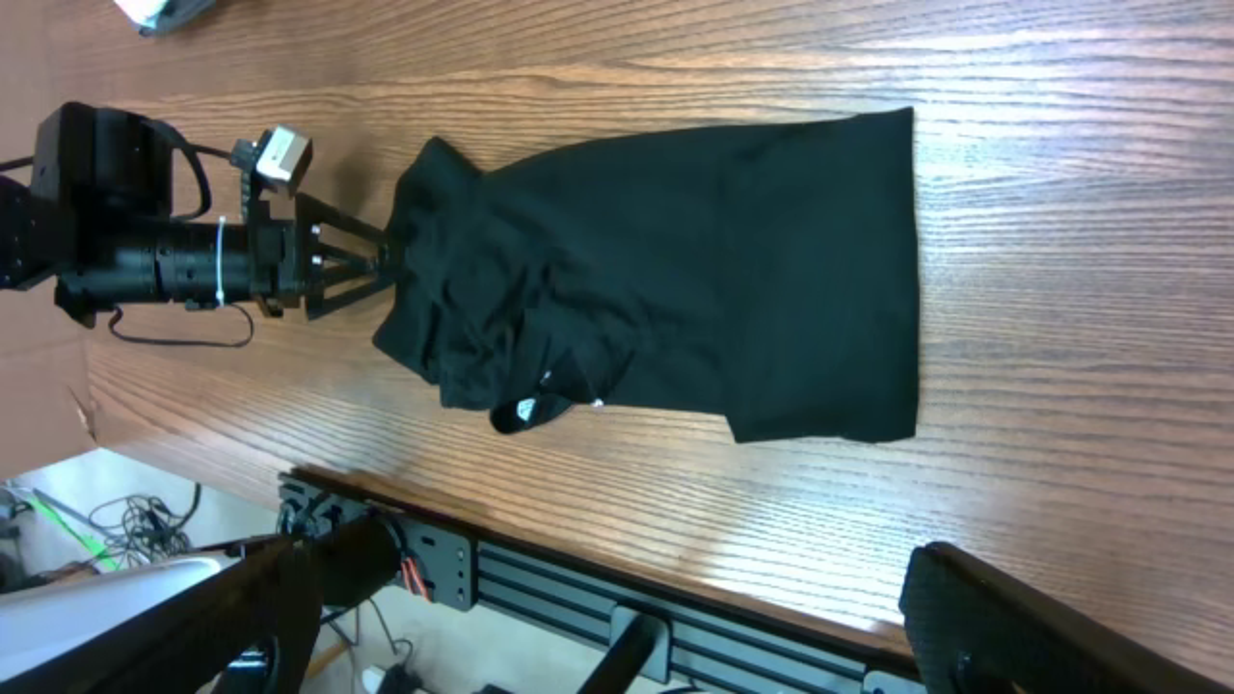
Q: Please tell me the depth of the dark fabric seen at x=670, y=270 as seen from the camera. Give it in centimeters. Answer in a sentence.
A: By my estimate, the dark fabric seen at x=670, y=270 is 40.3 centimeters from the camera.
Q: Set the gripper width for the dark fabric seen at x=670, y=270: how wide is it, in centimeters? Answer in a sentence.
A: The span of the dark fabric seen at x=670, y=270 from edge to edge is 18.1 centimeters.
